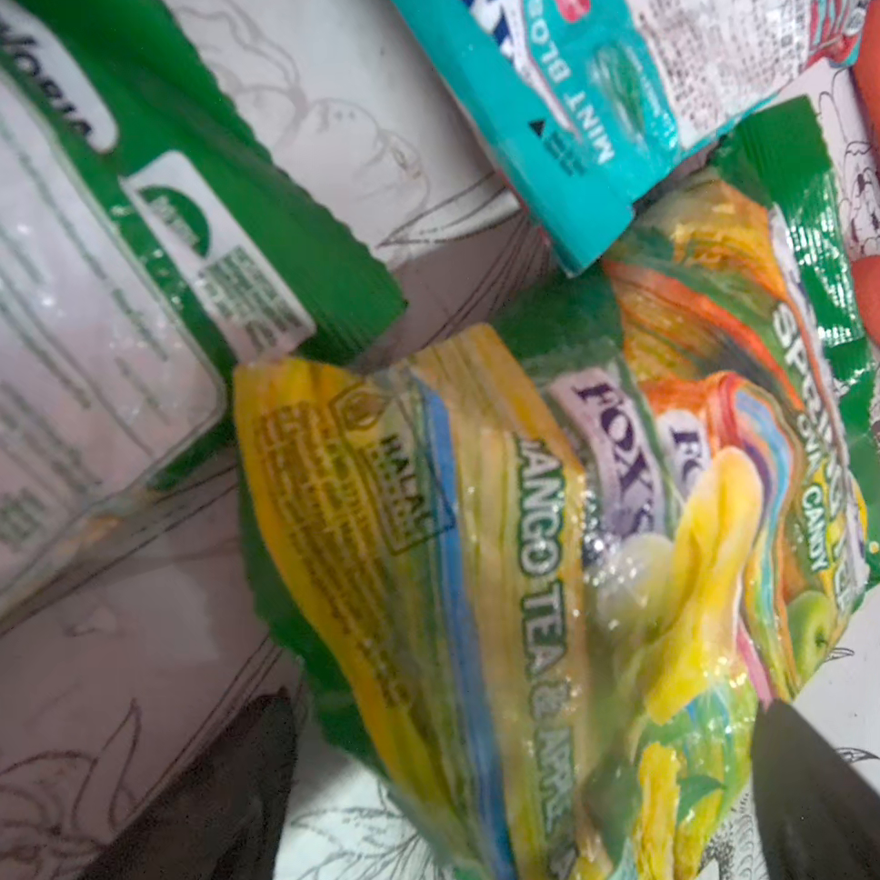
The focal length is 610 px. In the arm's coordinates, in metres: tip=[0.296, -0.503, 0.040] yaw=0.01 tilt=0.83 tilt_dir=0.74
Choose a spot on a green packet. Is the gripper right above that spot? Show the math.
Green packet: at (4, 237)
Where the gripper would land: (512, 740)
Gap right in the image ≈ -0.061 m
Gap up in the image ≈ 0.064 m
Image right, in the arm's axes = (cos(yaw), sin(yaw)) = (cos(0.01), sin(0.01)) = (1.000, 0.010)
Image up, in the arm's axes = (-sin(yaw), cos(yaw)) = (-0.010, 1.000)
Move = gap right × image right + gap up × image up = -0.061 × (1.000, 0.010) + 0.064 × (-0.010, 1.000) = (-0.062, 0.063) m
Goal = tip + move = (0.296, -0.503) + (-0.062, 0.063) = (0.234, -0.440) m
Length of the move = √((-0.062)² + 0.063²) = 0.088 m
Lined up (within 0.02 m)? 0.088 ≥ 0.02, so no
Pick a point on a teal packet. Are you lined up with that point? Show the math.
Teal packet: at (610, 22)
Where the gripper would land: (512, 740)
Gap right in the image ≈ 0.024 m
Gap up in the image ≈ 0.116 m
Image right, in the arm's axes = (cos(yaw), sin(yaw)) = (cos(0.01), sin(0.01)) = (1.000, 0.010)
Image up, in the arm's axes = (-sin(yaw), cos(yaw)) = (-0.010, 1.000)
Move = gap right × image right + gap up × image up = 0.024 × (1.000, 0.010) + 0.116 × (-0.010, 1.000) = (0.023, 0.116) m
Goal = tip + move = (0.296, -0.503) + (0.023, 0.116) = (0.319, -0.387) m
Length of the move = √(0.023² + 0.116²) = 0.118 m
Lined up (within 0.02 m)? 0.118 ≥ 0.02, so no
